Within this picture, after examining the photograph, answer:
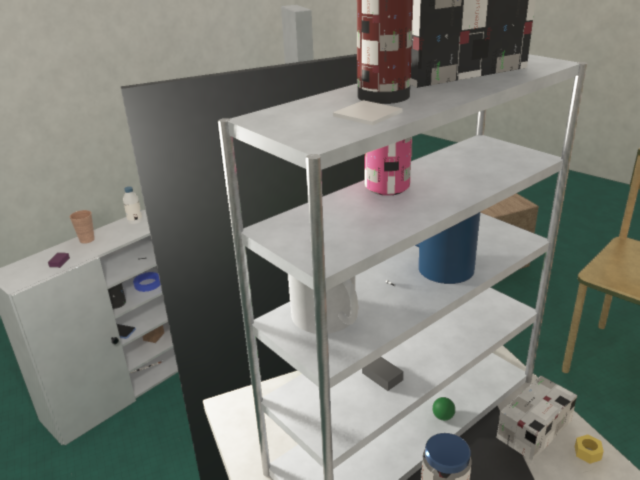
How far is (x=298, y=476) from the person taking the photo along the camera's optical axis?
956 millimetres

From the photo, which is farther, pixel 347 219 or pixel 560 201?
pixel 560 201

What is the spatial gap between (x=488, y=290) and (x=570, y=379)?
155.1cm

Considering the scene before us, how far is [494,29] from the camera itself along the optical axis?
790 millimetres

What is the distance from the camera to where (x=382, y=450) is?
995 millimetres

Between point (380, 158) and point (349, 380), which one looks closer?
point (380, 158)

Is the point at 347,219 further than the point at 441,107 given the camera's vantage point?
Yes

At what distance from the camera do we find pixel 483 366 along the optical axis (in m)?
1.161

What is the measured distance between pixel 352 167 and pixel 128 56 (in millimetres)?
2279

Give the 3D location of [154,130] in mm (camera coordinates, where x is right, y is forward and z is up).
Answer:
(-330, 1203, 218)

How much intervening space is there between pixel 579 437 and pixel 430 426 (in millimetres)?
243

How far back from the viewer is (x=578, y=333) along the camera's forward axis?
105.70 inches

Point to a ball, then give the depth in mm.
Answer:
(443, 408), 1024 mm

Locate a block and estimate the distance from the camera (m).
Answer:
[383, 373], 0.918 m

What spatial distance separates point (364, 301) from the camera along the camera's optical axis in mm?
867

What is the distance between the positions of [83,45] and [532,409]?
285.9 centimetres

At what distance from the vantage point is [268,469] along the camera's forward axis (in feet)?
3.190

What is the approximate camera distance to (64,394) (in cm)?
216.3

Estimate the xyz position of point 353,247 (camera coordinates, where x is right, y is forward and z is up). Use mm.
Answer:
(40, 716, -9)
